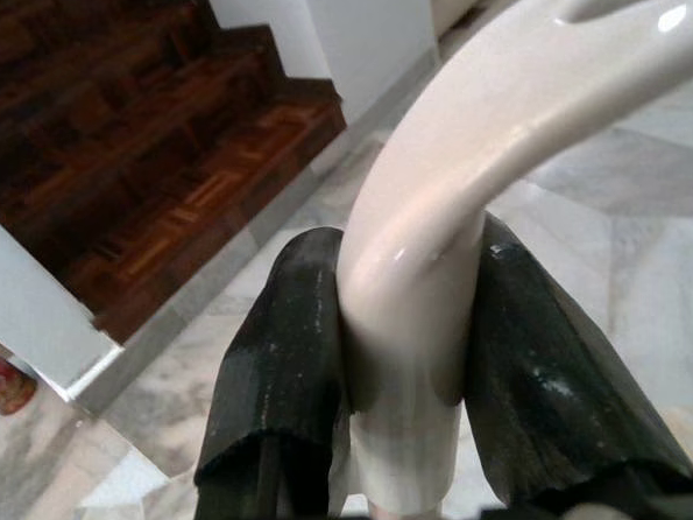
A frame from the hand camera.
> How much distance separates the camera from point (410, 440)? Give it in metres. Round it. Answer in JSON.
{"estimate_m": 0.08}
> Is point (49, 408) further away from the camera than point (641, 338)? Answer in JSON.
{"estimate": true}
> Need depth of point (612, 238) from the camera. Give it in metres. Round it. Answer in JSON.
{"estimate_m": 0.97}
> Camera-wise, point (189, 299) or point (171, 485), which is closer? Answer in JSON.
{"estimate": "point (171, 485)"}
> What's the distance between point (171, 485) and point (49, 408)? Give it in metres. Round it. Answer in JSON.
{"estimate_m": 0.43}
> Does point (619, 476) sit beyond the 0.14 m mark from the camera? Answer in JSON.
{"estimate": false}
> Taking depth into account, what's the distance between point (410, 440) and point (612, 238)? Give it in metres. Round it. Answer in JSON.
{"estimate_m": 1.04}
